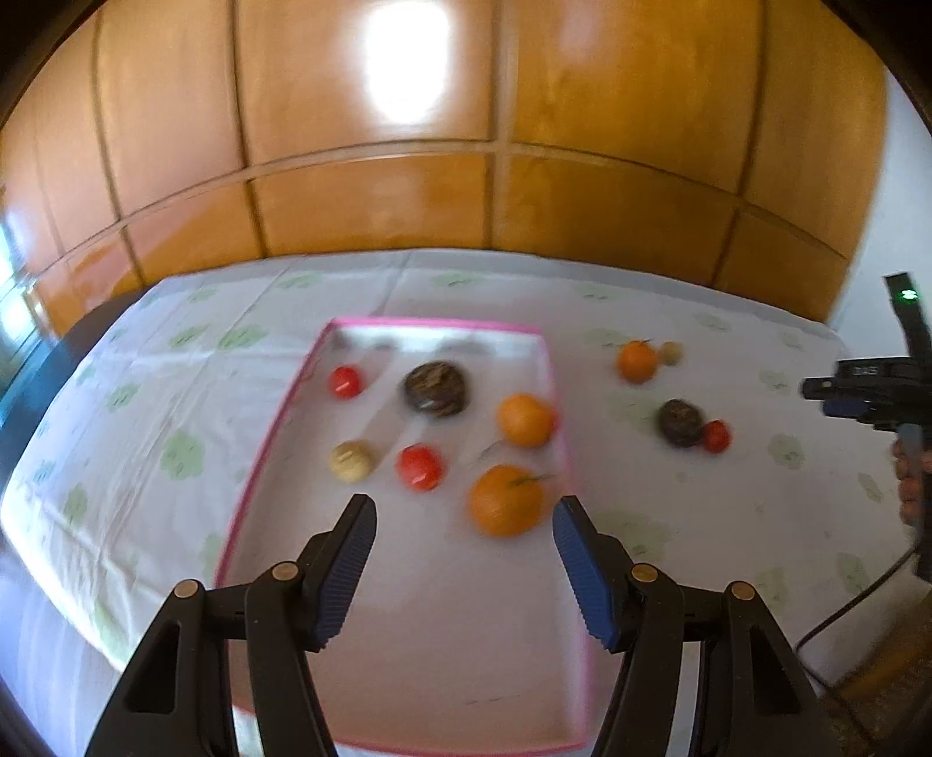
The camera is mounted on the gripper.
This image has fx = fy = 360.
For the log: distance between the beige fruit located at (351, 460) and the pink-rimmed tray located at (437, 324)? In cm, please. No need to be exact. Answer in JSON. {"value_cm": 15}
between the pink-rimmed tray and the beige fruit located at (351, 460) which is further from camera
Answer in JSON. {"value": "pink-rimmed tray"}
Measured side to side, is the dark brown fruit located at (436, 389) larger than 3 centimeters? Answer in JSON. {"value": true}
